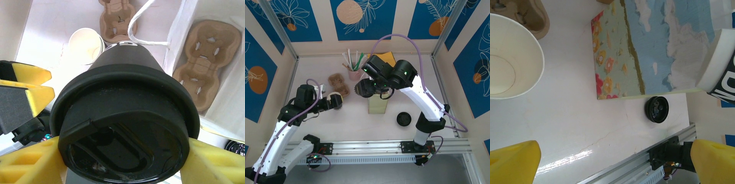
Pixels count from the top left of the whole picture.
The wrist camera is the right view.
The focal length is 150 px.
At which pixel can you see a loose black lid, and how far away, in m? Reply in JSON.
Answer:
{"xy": [656, 109], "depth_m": 0.518}

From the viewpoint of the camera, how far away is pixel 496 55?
0.230m

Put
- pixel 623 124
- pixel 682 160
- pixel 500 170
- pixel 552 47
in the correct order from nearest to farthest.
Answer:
pixel 500 170, pixel 552 47, pixel 623 124, pixel 682 160

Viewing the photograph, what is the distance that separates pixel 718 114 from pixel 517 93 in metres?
0.814

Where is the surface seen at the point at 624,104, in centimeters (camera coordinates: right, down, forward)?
(3.5, 3.7, 44.4)

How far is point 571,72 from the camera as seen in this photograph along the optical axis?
0.340m

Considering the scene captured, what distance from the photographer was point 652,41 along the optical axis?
25.3 centimetres

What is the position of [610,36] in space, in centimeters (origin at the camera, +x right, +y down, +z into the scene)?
(-0.6, -12.3, 33.9)

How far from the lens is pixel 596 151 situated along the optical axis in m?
0.364

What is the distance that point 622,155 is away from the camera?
419 millimetres

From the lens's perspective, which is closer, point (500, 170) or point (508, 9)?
point (500, 170)

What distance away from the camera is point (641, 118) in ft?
1.604

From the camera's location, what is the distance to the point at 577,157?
0.330 meters

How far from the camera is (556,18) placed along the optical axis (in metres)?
0.327

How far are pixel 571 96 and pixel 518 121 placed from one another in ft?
0.369

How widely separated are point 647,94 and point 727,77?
0.127 m

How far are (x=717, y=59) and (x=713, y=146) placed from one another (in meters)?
0.123

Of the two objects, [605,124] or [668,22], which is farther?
[605,124]
